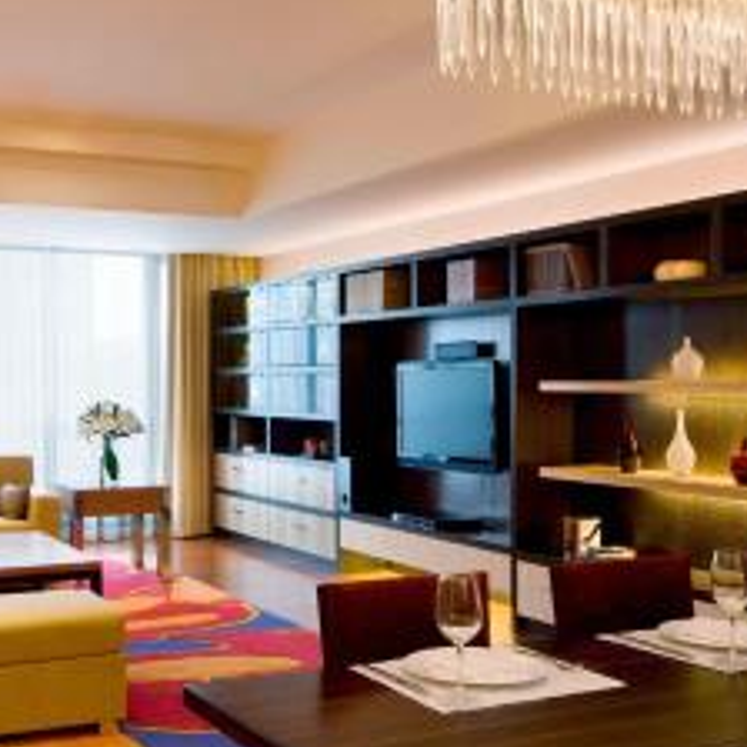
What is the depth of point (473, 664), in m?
2.009
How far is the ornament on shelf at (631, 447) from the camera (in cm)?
536.3
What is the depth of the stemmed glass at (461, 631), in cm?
186.2
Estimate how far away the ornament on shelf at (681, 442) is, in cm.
504.3
